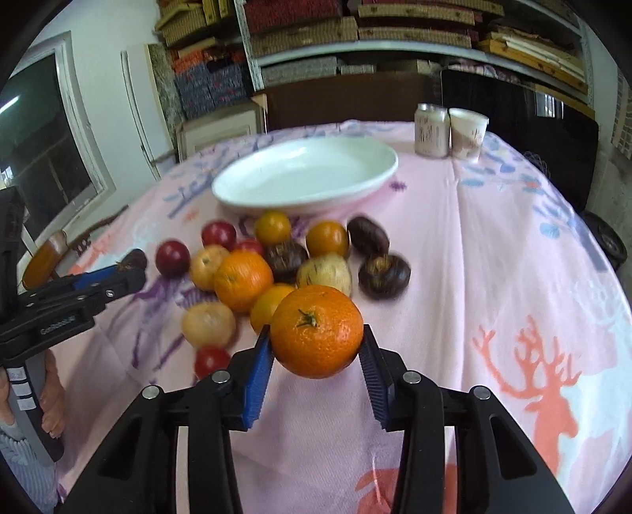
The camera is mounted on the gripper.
What distance is the spot at column 384, row 121 from the camera at?
1. 390.5 cm
2. 784.5 cm
3. 96.8 cm
4. 194.4 cm
-> 3
Which of the spot at column 192, row 394 and the spot at column 397, row 360 is the camera farther from?
1. the spot at column 397, row 360
2. the spot at column 192, row 394
-> 1
quick q: the spot at column 481, row 109 under 360 cm from the cam?
1. Yes
2. No
-> 1
